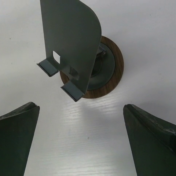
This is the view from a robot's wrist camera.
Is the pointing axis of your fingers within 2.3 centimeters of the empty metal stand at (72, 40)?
no
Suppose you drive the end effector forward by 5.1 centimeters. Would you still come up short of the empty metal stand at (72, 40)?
no
